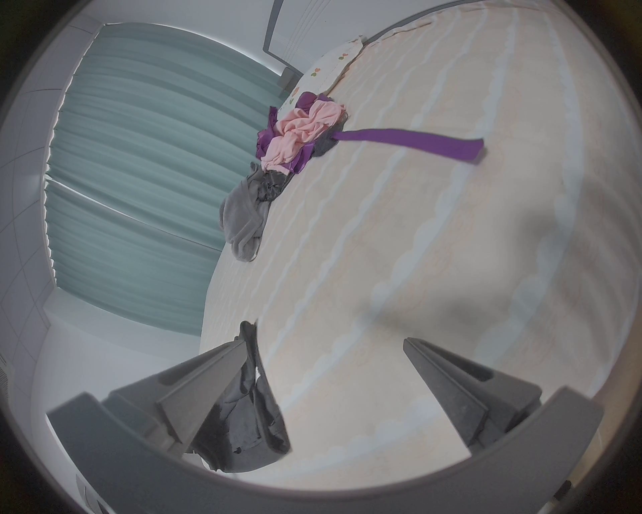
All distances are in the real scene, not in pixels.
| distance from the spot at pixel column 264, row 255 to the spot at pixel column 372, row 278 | 28.9 cm |
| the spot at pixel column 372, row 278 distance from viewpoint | 13.8 cm |
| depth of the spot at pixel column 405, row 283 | 11.4 cm |
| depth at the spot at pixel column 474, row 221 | 8.7 cm |
